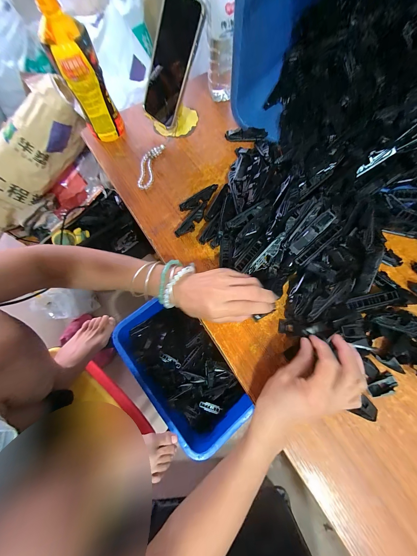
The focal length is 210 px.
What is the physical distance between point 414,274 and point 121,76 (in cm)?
93.4

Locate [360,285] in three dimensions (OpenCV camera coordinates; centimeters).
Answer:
(22.5, 1.2, 31.4)

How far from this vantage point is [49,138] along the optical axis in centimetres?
57.2

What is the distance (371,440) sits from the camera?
10.59 inches

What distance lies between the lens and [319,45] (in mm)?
418

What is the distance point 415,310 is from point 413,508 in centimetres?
23.9

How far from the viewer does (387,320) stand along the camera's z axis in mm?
291

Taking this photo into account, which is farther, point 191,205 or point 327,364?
point 191,205

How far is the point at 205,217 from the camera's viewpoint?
0.38m

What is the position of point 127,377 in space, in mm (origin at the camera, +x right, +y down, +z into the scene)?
(-326, 397, 851)

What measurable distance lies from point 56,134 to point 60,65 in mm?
313

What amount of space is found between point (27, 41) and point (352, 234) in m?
1.23

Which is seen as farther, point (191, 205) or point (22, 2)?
point (22, 2)

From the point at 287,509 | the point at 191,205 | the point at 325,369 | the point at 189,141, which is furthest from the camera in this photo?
the point at 287,509

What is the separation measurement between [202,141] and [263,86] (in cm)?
15.7

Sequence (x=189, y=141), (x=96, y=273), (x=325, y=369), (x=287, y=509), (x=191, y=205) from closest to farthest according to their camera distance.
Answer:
(x=325, y=369) → (x=96, y=273) → (x=191, y=205) → (x=189, y=141) → (x=287, y=509)

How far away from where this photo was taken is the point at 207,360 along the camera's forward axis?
0.64 meters

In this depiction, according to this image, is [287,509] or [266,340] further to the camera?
[287,509]

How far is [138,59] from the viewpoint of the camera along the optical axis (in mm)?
700

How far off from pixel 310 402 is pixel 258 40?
553mm

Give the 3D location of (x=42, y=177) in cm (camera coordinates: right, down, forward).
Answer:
(-50.4, -30.6, 64.5)

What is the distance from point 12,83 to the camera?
81.3 cm

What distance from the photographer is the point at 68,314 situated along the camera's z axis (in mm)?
861
